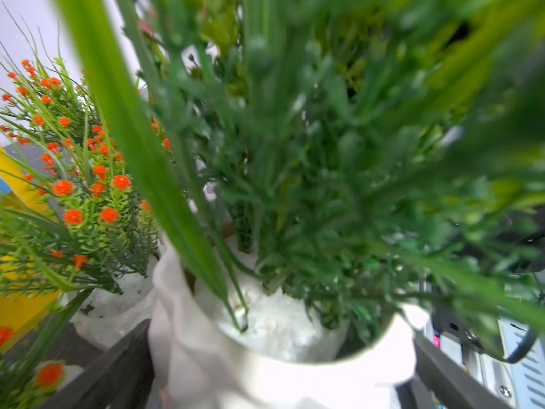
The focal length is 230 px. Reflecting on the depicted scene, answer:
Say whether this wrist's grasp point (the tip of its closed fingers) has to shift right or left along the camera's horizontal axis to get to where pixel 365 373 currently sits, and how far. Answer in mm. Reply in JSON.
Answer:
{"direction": "right", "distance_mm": 26}

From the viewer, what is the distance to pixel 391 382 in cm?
6.3

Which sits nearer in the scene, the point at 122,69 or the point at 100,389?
the point at 122,69

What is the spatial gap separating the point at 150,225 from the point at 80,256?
0.146 ft

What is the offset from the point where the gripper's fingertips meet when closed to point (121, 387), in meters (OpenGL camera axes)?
(-0.046, -0.005, 0.023)

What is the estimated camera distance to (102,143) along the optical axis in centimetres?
18.0

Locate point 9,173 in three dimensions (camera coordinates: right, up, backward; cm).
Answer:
(-19.6, 2.1, -16.5)

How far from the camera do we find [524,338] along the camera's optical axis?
266mm

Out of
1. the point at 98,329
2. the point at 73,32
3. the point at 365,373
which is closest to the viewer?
the point at 73,32

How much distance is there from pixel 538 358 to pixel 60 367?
43.9 centimetres

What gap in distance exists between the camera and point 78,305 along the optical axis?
14.6 cm

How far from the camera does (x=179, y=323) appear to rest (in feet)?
0.209

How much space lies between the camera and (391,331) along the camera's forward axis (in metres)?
0.066

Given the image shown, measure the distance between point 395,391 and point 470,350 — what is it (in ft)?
0.881

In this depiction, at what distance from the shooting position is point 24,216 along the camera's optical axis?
0.132 meters

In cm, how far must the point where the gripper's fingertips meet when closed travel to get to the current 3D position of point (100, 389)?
5.6

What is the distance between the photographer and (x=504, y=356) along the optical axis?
0.847 ft

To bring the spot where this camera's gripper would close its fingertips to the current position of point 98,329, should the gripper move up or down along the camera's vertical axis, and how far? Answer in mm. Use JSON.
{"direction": "down", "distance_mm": 42}

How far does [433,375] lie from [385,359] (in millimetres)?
19

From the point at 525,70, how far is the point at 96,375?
10.9 centimetres

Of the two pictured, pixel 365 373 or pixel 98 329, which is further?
pixel 98 329

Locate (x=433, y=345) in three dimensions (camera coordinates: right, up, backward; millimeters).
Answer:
(51, -42, -74)

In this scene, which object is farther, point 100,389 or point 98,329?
point 98,329

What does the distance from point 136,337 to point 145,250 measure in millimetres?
104

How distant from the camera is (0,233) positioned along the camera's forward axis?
0.407 feet

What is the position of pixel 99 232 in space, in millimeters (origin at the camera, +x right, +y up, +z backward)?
(-103, -15, -134)

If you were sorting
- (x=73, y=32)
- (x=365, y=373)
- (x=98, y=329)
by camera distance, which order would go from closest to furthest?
(x=73, y=32) < (x=365, y=373) < (x=98, y=329)
